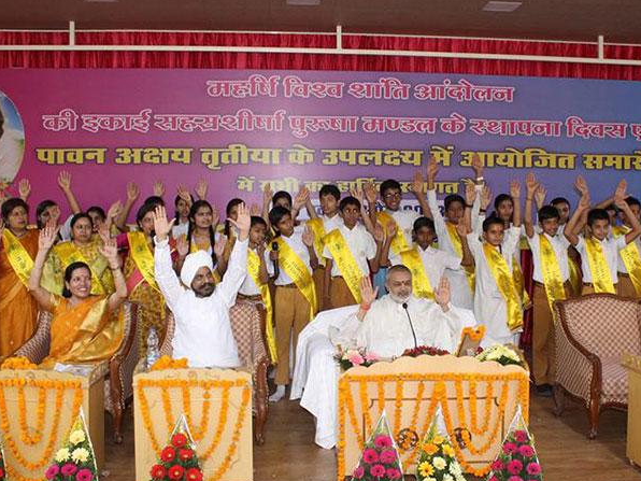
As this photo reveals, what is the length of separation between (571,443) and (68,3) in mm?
4948

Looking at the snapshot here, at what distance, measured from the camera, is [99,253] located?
5.98 metres

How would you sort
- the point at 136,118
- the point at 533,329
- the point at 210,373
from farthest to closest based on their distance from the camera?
the point at 136,118 → the point at 533,329 → the point at 210,373

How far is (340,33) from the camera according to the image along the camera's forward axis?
7.29 metres

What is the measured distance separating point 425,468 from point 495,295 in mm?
2577

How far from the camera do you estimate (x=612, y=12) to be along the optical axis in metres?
6.53

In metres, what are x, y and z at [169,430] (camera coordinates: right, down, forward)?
(-0.73, 0.93, 3.99)

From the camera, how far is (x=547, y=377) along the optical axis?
602 cm

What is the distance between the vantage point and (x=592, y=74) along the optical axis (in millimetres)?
7784

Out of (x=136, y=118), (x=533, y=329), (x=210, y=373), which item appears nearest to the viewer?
(x=210, y=373)

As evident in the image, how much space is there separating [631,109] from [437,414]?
4.98 meters

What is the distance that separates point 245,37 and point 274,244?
7.71 feet

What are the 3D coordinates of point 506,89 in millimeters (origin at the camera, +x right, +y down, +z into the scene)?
(1757, -1426, 7573)

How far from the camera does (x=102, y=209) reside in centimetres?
730

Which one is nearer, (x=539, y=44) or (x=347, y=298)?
(x=347, y=298)

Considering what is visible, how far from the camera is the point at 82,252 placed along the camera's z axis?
593 cm

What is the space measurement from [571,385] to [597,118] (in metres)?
3.47

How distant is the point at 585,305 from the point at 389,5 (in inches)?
111

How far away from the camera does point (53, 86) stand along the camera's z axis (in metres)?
7.41

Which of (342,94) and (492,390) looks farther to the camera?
(342,94)

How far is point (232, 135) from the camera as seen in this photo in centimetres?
749

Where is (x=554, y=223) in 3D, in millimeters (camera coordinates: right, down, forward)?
(1820, -134, 6217)

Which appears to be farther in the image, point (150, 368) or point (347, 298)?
point (347, 298)
